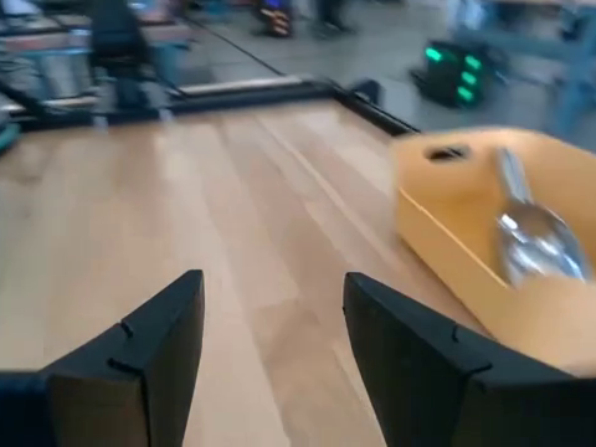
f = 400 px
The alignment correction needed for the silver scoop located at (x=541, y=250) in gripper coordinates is 20.3 cm to the right and 6.1 cm down.
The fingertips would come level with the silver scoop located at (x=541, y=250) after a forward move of 16.2 cm.
